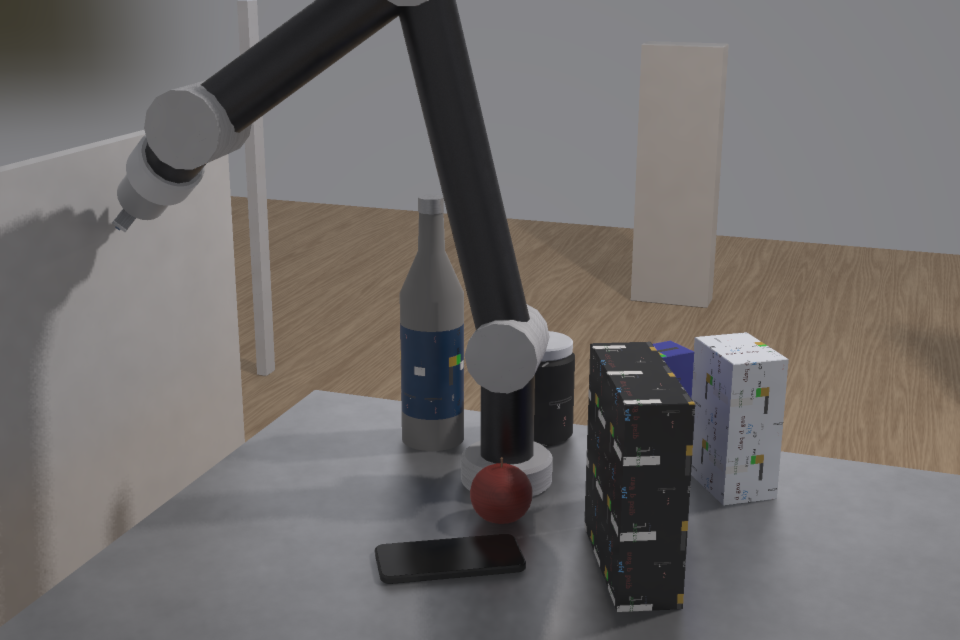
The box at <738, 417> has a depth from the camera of 1.3 metres.
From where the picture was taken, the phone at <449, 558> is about 1.2 metres away.
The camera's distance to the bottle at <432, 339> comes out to 1.4 metres.
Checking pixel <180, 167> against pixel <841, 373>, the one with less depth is pixel <180, 167>.
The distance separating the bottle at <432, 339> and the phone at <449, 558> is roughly 0.3 metres.
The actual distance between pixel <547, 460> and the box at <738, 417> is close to 0.2 metres.
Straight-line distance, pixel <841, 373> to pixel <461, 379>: 2.8 metres.
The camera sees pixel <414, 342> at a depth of 1.4 metres.
